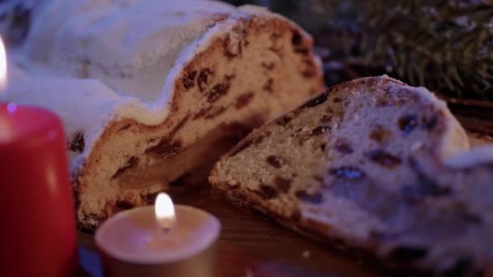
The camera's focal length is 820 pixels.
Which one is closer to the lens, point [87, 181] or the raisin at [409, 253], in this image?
the raisin at [409, 253]
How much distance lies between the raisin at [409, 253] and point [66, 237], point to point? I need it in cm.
11.4cm
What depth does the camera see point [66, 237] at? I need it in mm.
274mm
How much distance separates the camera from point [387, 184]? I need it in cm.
29.1cm
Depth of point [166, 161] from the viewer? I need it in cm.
35.3cm
